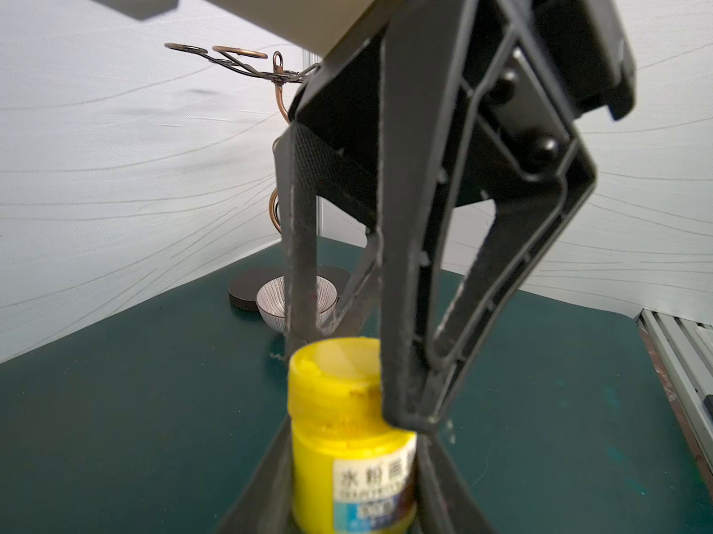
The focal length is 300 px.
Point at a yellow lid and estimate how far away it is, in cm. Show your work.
Position in the image: (334, 374)
Endpoints: (329, 339), (341, 438)
Apparent span = √((341 - 329)² + (438 - 339)²) = 100 px
Real span ≈ 2.6 cm
Depth = focal length · real span / apparent span = 300 · 2.6 / 100 = 7.8 cm
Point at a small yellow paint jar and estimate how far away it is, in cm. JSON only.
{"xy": [351, 462], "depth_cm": 6.7}
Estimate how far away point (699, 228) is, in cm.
45.9
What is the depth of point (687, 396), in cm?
35.7
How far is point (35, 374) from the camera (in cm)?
34.9
